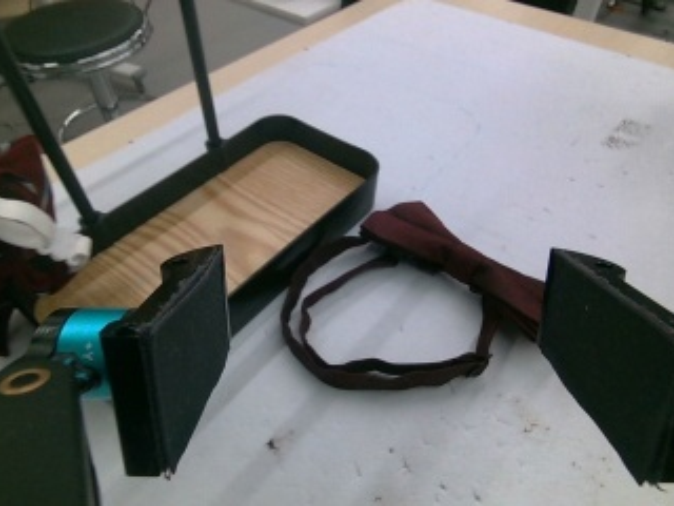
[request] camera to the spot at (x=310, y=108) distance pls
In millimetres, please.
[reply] Its depth is about 378 mm.
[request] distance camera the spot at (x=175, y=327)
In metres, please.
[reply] Maybe 0.074 m.
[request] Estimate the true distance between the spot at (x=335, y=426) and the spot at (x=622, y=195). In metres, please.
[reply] It's about 0.253 m.
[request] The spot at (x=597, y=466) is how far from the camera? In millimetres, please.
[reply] Roughly 194 mm from the viewpoint.
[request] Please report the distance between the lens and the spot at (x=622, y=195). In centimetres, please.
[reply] It's about 31.1 cm away.
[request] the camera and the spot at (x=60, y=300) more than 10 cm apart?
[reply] yes
